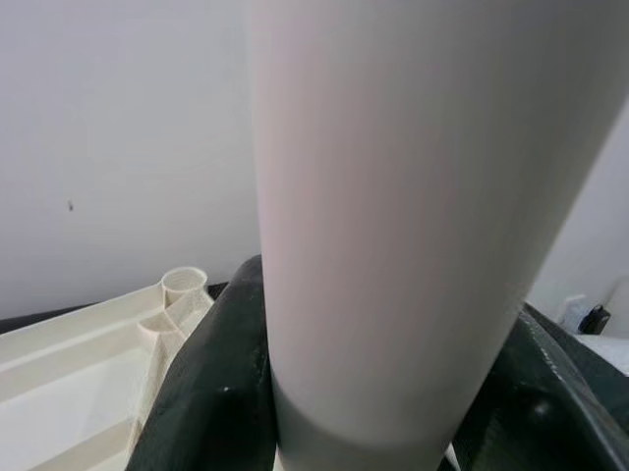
Measured in 3D, the distance from the surface at x=379, y=456 to the leg @ x=393, y=196 is 1.6 in.
Measured point to point, the surface at x=492, y=53 and the surface at x=439, y=404 are 1.8 in apart.
The surface at x=498, y=370 lies at a distance from the surface at x=76, y=377 of about 16.5 in.
As the crow flies, the surface at x=442, y=426 to the surface at x=339, y=452 is 0.6 in.
